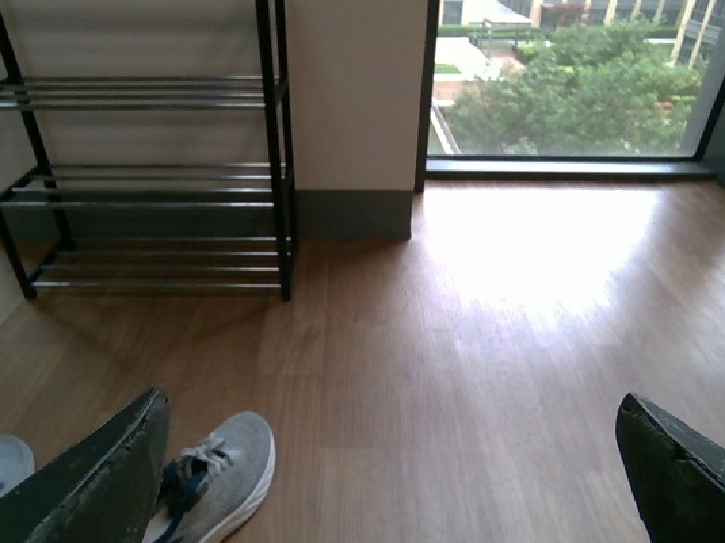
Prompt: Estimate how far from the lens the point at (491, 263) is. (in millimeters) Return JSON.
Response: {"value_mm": 1130}

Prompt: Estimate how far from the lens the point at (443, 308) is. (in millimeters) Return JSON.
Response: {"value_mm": 984}

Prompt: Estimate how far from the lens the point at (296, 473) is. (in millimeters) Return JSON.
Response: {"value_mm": 672}

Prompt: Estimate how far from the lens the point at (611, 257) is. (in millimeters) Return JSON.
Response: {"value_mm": 1157}

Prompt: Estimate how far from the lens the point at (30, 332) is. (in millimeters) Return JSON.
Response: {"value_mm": 899}

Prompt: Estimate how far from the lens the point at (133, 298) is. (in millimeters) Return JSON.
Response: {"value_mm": 992}

